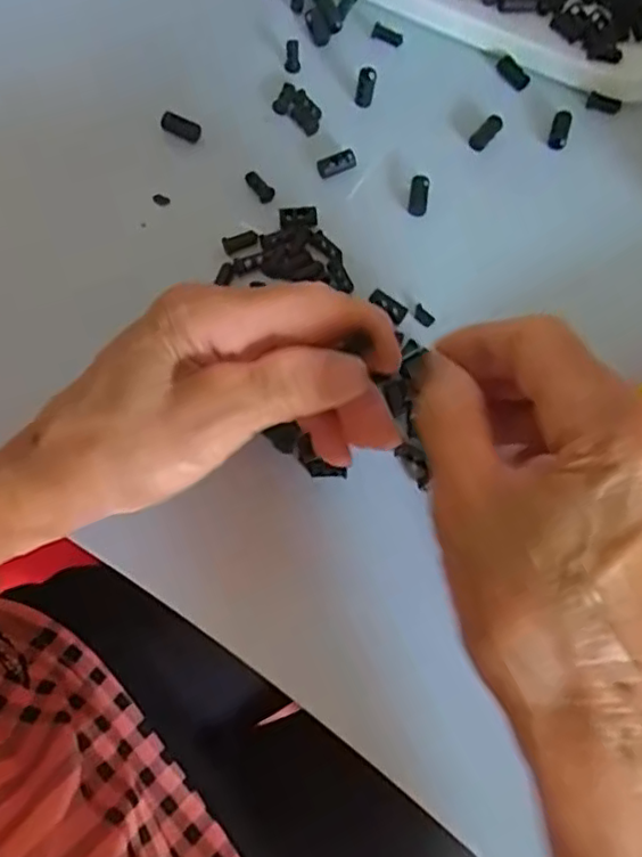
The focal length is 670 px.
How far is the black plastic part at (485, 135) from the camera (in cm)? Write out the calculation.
Edge pixels: (500, 116), (471, 148)
Actual size ≈ 2.2 cm
Size in pixels = √((500 − 471)² + (148 − 116)²) = 43 px
Distance from the camera = focal length × actual size / size in pixels = 670 × 2.2 / 43 = 34.3 cm
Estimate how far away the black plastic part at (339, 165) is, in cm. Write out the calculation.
Edge pixels: (317, 171), (355, 156)
Actual size ≈ 2.0 cm
Size in pixels = √((355 − 317)² + (171 − 156)²) = 41 px
Distance from the camera = focal length × actual size / size in pixels = 670 × 2.0 / 41 = 32.7 cm
